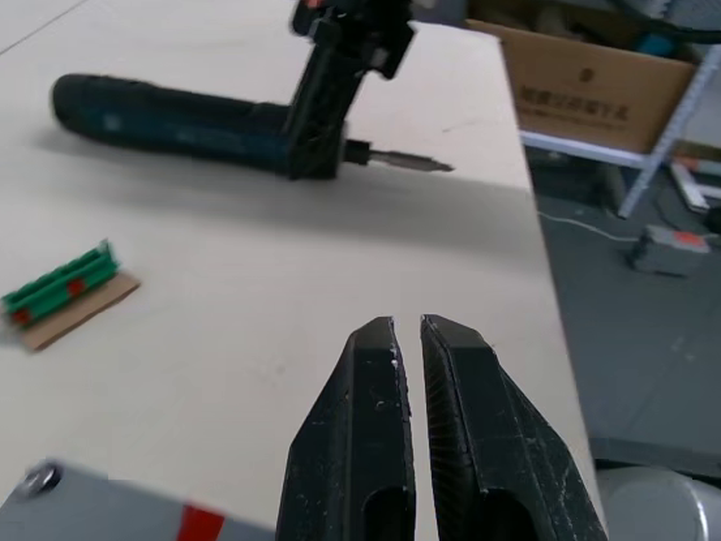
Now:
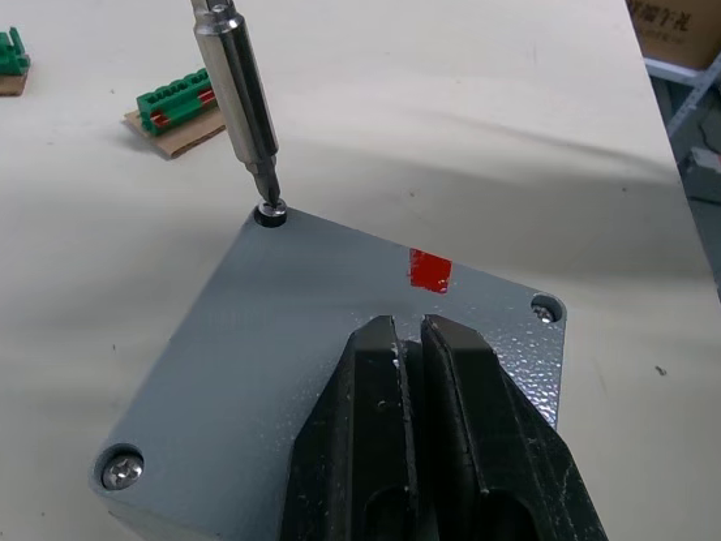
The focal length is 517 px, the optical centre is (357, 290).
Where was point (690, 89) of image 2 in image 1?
[638, 171]
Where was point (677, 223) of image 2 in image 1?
[553, 372]
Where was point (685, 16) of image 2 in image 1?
[623, 108]
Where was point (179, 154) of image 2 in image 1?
[45, 346]
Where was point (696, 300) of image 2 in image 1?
hidden
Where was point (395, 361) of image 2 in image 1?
on the gripper
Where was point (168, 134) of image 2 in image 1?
[37, 327]
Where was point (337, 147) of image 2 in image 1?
[209, 322]
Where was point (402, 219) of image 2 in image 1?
[264, 398]
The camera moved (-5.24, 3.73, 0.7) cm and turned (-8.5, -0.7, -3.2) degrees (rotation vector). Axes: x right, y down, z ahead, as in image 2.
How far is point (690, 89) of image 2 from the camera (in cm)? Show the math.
Same point in image 1: (638, 171)
Lens distortion: small
Without the rotation = (638, 171) rotated by (8.5, 0.7, 3.2) degrees = (668, 103)
Disparity in x = 668 - 690 = -22 px
Pixels from centre = 668 - 357 = 311 px
Depth = (focal length * move right - pixels from centre * move ahead) / disparity = (517 * (-5.24) - 311 * 0.7) / (-22) = (-2709.08 - 217.7) / (-22) = -2926.78 / (-22) = 133.0 cm
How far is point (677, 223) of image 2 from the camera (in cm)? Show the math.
Same point in image 1: (553, 372)
Lens distortion: small
Without the rotation = (553, 372) rotated by (8.5, 0.7, 3.2) degrees = (555, 306)
Disparity in x = 555 - 677 = -122 px
Pixels from centre = 555 - 357 = 198 px
Depth = (focal length * move right - pixels from centre * move ahead) / disparity = (517 * (-5.24) - 198 * 0.7) / (-122) = (-2709.08 - 138.6) / (-122) = -2847.68 / (-122) = 23.3 cm
